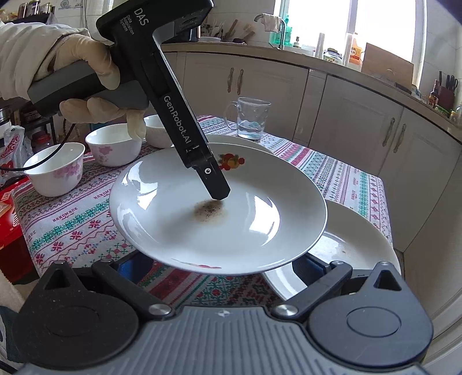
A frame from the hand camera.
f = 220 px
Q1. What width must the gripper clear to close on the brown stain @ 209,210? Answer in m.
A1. 0.024 metres.

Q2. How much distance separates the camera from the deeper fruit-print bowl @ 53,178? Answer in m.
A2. 0.218 metres.

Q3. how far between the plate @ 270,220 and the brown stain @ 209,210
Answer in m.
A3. 0.049 metres.

